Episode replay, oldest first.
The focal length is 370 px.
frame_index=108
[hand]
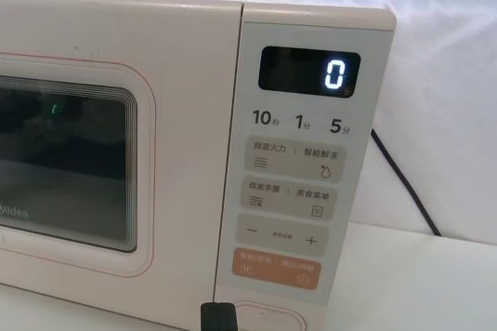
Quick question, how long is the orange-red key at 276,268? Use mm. 60
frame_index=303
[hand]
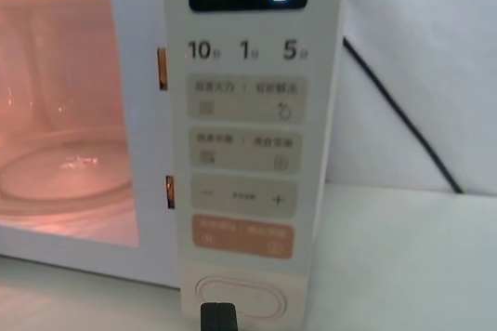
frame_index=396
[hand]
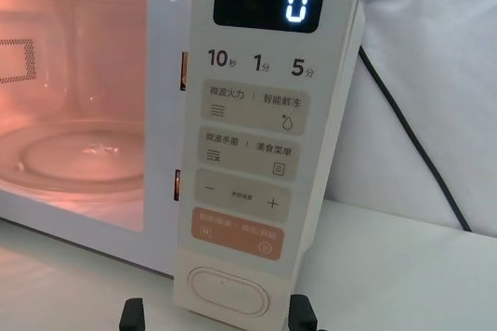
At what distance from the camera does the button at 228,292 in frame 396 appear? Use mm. 252
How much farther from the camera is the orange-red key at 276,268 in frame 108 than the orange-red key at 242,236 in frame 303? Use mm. 40
